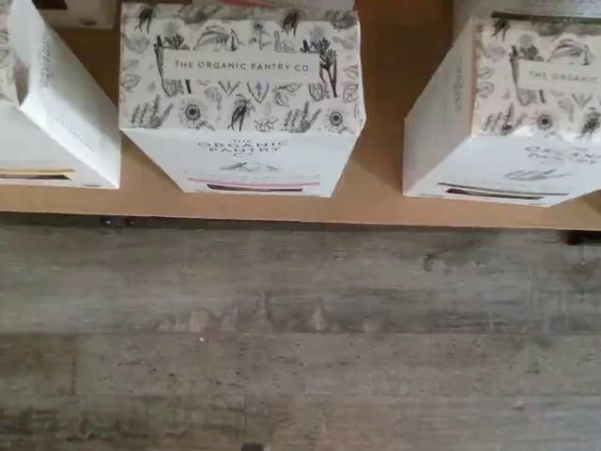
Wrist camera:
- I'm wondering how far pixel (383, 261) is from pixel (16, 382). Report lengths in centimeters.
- about 34.5cm
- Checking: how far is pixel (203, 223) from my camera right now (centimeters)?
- about 52.6cm
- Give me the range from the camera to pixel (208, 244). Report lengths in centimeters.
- about 52.5cm
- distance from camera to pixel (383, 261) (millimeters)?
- about 531mm
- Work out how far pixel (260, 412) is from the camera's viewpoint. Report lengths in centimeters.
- about 50.5cm
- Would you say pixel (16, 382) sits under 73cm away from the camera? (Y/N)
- Y
